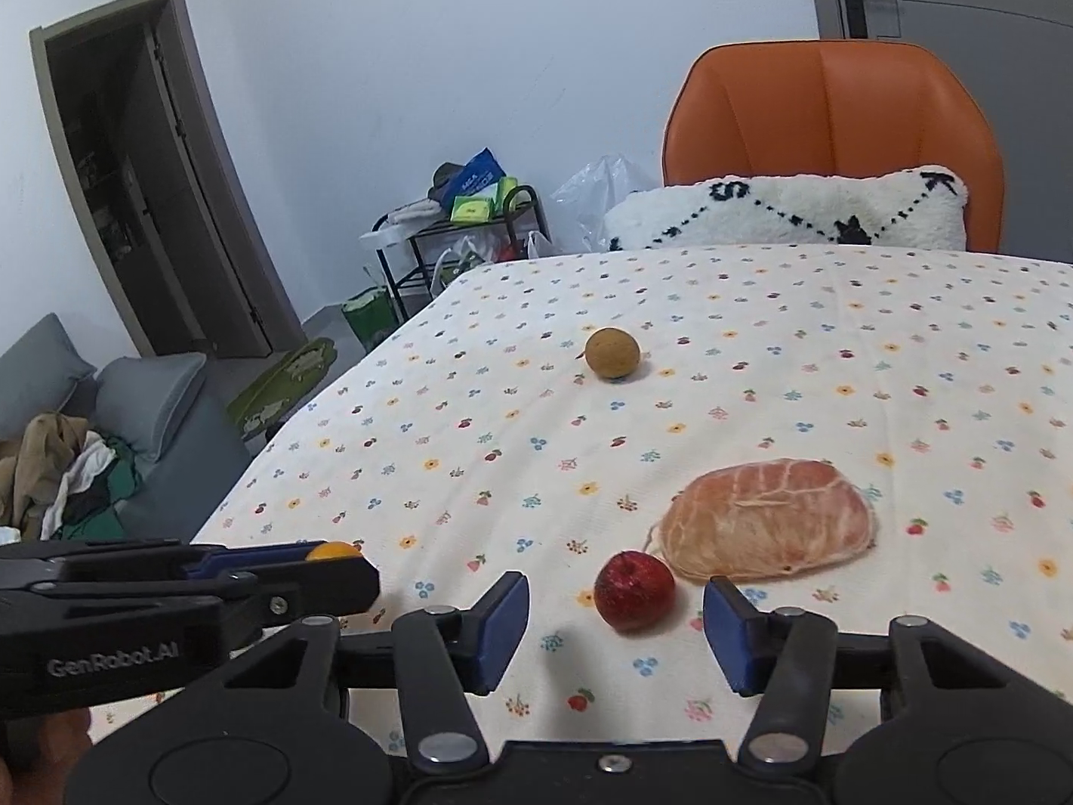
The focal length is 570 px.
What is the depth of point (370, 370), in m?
0.353
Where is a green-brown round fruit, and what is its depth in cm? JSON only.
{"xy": [613, 352], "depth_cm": 27.5}
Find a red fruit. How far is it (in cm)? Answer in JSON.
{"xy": [634, 587], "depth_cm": 16.5}
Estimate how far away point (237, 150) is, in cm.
187.3
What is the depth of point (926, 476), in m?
0.192
